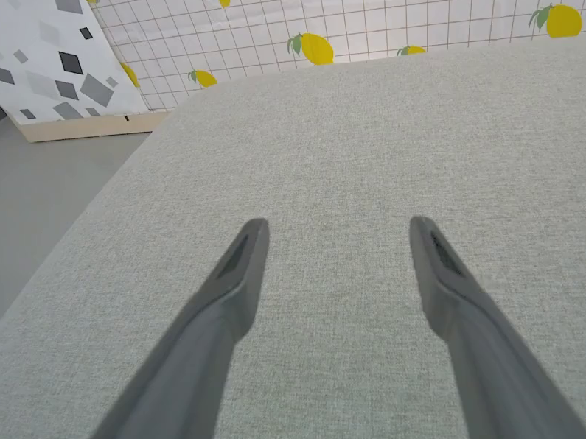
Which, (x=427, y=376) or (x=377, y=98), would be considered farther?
(x=377, y=98)

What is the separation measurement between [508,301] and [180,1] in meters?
1.019

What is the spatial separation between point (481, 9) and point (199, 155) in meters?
0.797

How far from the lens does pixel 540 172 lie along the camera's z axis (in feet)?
0.736

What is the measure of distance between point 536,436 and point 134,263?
271 millimetres

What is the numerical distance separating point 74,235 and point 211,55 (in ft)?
2.663

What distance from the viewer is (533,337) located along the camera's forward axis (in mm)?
166

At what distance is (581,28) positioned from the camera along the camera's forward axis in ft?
2.441

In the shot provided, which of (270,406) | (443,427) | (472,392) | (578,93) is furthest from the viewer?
(578,93)

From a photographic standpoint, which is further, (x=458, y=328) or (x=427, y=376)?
(x=427, y=376)

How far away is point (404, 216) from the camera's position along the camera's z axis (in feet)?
0.755

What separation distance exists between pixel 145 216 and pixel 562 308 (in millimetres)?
298

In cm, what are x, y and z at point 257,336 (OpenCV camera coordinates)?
(-2.0, 6.6, 20.7)

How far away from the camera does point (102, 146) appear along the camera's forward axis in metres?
1.265

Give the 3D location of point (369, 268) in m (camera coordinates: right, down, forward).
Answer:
(0.046, 0.029, 0.214)

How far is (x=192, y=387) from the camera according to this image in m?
0.064

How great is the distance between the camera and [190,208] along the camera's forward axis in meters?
0.300

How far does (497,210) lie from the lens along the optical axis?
0.704ft

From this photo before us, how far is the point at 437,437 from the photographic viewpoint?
6.14 inches

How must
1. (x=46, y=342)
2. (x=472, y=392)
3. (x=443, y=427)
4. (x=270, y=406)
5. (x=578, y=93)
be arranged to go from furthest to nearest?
(x=578, y=93) → (x=46, y=342) → (x=270, y=406) → (x=443, y=427) → (x=472, y=392)

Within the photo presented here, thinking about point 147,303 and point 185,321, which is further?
point 147,303

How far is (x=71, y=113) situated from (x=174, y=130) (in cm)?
106.0

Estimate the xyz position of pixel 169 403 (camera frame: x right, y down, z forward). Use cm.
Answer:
(-2.0, 2.9, 6.0)
